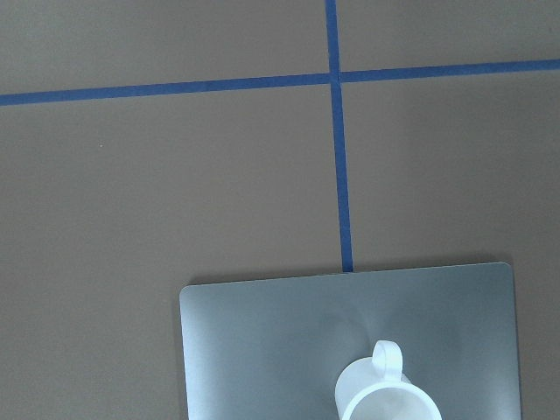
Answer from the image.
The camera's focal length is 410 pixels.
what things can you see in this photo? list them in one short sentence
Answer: there's a white cup with a handle on a flat grey mat or board, on a brownish-grey surface with blue lines.
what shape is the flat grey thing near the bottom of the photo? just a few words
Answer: a rectangle with rounded corners
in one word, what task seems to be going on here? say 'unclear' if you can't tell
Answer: unclear
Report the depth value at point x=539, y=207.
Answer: 38.2 cm.
